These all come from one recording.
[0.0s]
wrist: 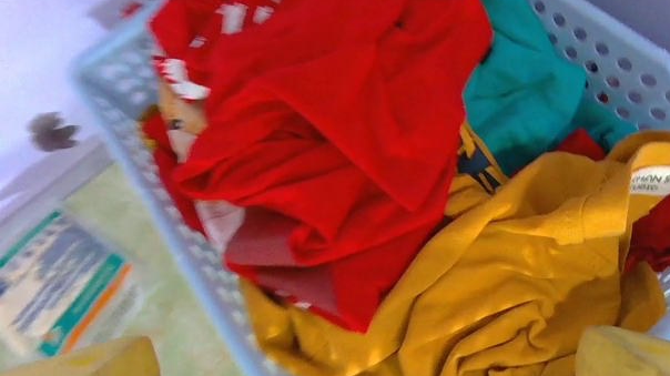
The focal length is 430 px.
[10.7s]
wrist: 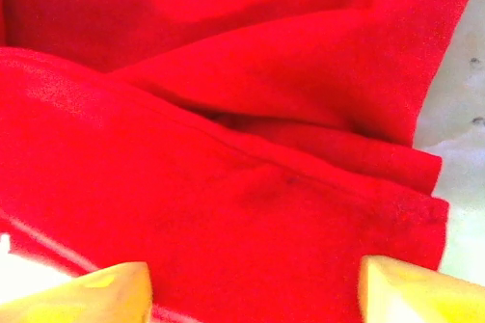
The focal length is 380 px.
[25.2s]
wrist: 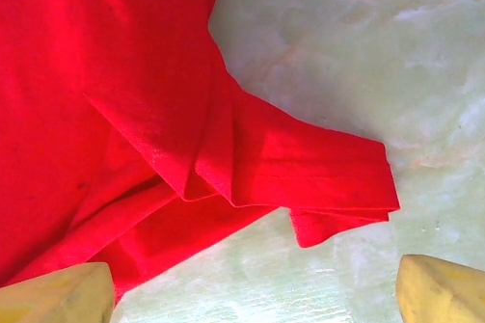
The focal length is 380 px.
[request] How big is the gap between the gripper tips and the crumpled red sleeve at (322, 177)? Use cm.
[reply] Around 7.6 centimetres to the crumpled red sleeve at (322, 177).
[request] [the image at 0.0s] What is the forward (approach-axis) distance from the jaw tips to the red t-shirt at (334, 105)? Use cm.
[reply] 12.4 centimetres forward.
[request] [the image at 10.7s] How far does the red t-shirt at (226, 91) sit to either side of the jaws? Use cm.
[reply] It's 0.8 centimetres left.
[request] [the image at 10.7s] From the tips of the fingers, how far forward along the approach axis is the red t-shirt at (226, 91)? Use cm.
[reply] The red t-shirt at (226, 91): 3.7 centimetres.
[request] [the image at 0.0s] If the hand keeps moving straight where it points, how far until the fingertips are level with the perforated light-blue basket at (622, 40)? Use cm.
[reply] Close to 16.5 centimetres.
